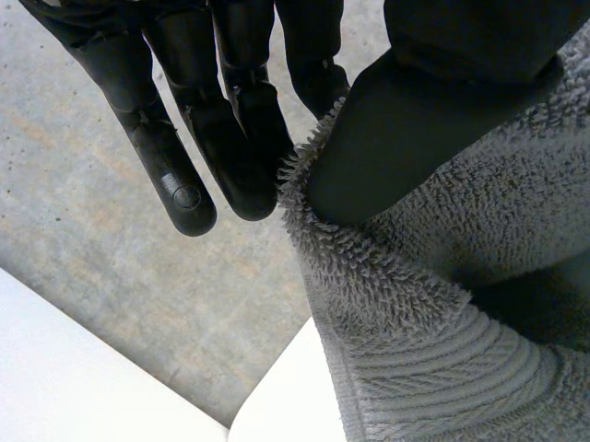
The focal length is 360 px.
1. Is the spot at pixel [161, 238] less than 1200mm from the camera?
yes
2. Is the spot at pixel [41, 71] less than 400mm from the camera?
no
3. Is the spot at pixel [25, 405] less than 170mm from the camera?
no
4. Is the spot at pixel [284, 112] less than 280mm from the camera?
no
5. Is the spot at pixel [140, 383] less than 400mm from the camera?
no
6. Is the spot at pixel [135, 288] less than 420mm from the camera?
no
